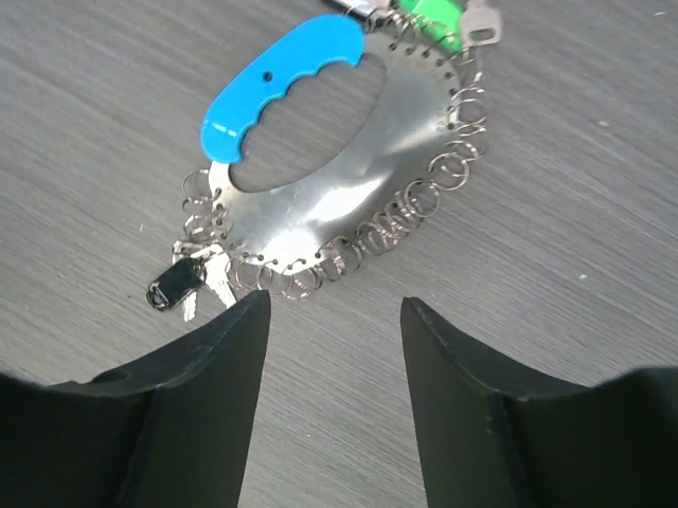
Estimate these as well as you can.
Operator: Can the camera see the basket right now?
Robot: no
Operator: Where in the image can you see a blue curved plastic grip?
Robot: (281, 86)
